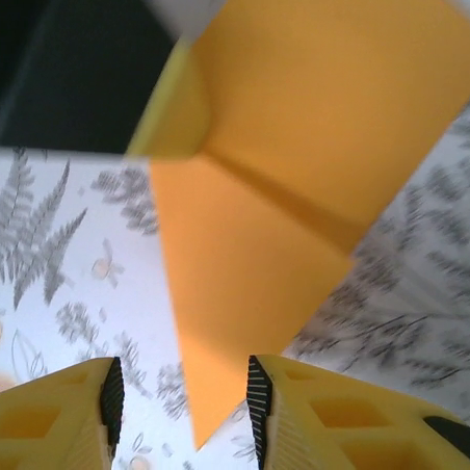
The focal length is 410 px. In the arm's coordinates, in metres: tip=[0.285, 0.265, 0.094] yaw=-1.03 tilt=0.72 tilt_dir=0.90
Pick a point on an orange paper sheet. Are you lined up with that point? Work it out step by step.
Orange paper sheet: pixel (338, 72)
Spot straight below the gripper: (239, 347)
Gap right in the picture: about 0.049 m
Gap up in the picture: about 0.112 m
Picture right, in the arm's axes = (cos(yaw), sin(yaw)) = (cos(-1.03), sin(-1.03)) = (0.515, -0.857)
Picture up, in the arm's axes = (-sin(yaw), cos(yaw)) = (0.857, 0.515)
Move = gap right * picture right + gap up * picture up = 0.049 * (0.515, -0.857) + 0.112 * (0.857, 0.515) = (0.121, 0.016) m
New position = tip + move = (0.285, 0.265) + (0.121, 0.016) = (0.406, 0.281) m
Length of the move = sqrt(0.121^2 + 0.016^2) = 0.122 m
Lined up (within 0.02 m)? 0.122 >= 0.02, so no
